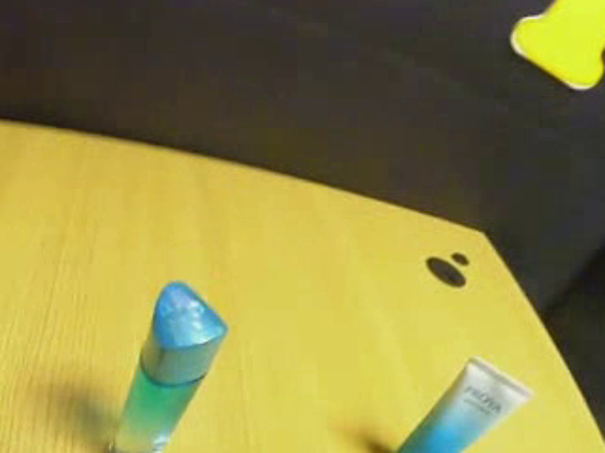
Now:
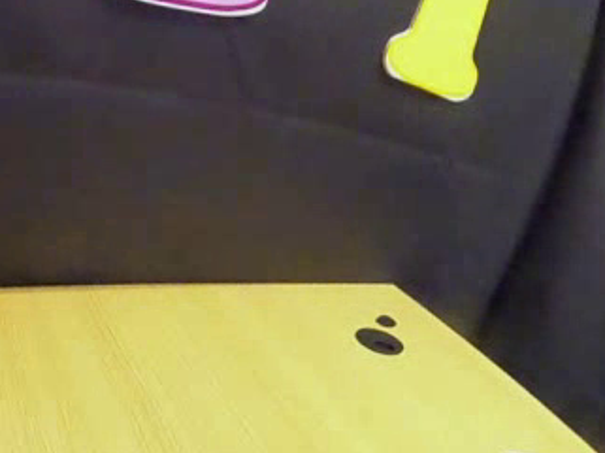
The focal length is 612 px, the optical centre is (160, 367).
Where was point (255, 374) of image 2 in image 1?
[324, 264]
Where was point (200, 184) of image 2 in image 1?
[327, 98]
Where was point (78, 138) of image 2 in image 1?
[230, 40]
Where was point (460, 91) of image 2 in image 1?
[582, 81]
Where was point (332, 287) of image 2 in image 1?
[424, 218]
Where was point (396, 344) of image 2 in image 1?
[460, 279]
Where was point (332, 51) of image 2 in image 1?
[466, 19]
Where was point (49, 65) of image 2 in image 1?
out of view
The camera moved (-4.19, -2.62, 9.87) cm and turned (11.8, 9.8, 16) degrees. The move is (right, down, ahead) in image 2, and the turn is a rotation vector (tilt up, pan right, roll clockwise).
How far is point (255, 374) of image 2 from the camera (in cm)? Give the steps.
Same point in image 1: (324, 264)
Lens distortion: too large to triangulate
Depth by eye ≈ 52.0 cm
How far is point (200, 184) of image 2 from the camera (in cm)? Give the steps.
Same point in image 1: (327, 98)
Lens distortion: too large to triangulate
Depth by eye ≈ 53.0 cm
